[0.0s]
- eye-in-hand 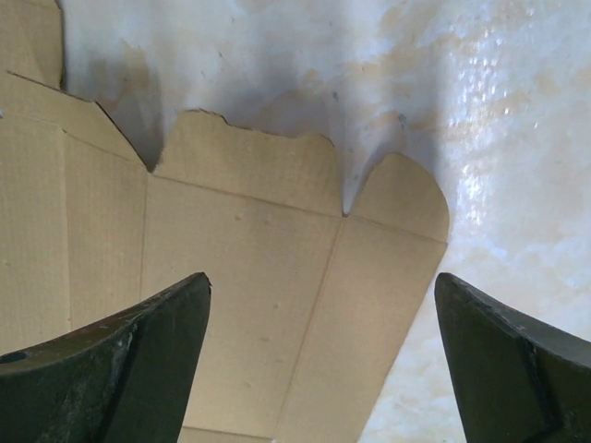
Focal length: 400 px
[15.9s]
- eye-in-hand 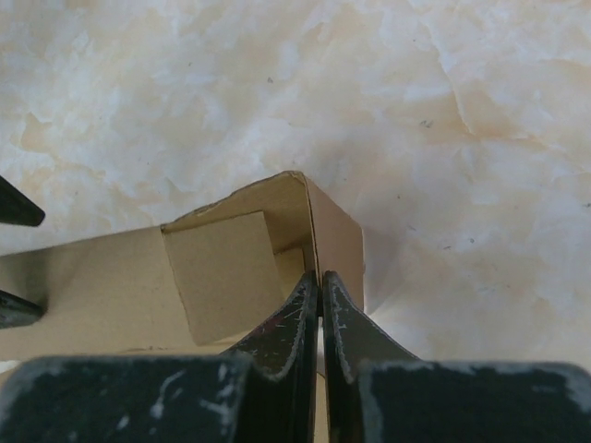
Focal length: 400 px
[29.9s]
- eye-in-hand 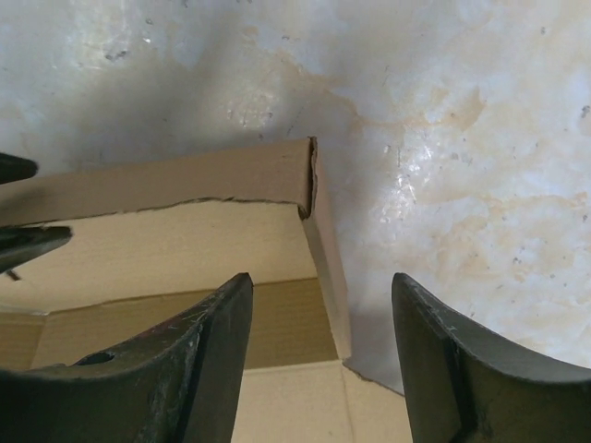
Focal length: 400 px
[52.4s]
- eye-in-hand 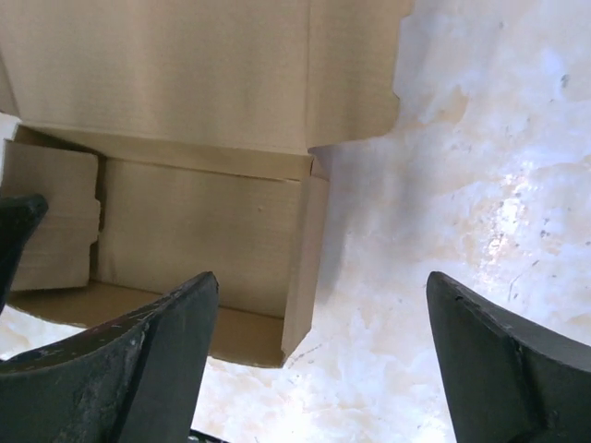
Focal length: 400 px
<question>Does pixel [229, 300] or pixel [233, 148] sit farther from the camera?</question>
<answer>Pixel [229, 300]</answer>
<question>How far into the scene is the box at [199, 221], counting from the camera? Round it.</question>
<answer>27 cm</answer>
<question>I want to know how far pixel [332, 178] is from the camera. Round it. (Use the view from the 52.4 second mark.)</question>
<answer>24 cm</answer>
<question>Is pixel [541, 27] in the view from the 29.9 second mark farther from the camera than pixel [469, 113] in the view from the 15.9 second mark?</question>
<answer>No</answer>
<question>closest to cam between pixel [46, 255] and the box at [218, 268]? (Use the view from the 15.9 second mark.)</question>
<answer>The box at [218, 268]</answer>
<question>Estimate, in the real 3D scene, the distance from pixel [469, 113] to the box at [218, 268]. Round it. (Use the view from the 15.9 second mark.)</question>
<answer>15 cm</answer>
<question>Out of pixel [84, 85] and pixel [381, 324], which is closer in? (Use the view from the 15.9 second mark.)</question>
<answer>Pixel [381, 324]</answer>
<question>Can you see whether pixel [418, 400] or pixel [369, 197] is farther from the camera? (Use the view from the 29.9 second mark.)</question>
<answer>Pixel [369, 197]</answer>
